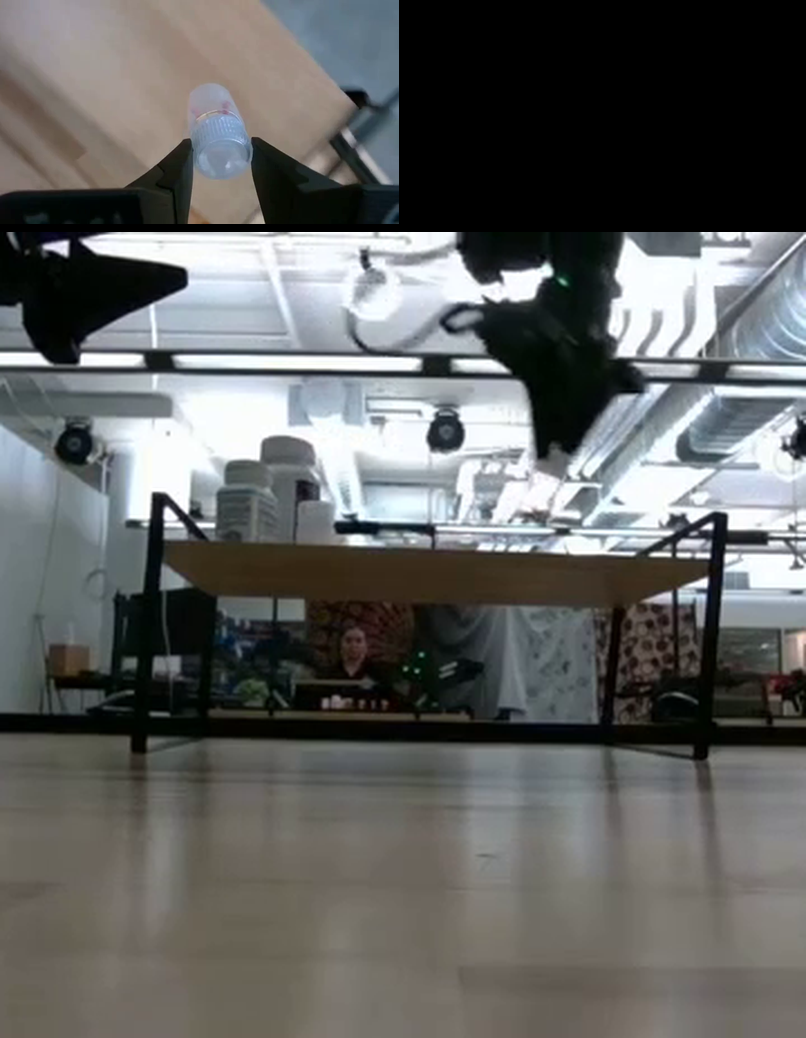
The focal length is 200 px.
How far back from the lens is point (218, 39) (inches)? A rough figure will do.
about 7 inches
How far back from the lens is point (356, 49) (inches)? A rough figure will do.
about 26 inches
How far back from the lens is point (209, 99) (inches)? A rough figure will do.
about 5 inches
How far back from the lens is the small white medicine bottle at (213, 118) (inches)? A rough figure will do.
about 4 inches
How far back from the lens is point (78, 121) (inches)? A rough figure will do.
about 13 inches
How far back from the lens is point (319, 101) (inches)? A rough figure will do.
about 8 inches
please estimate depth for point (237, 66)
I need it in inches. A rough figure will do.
about 8 inches
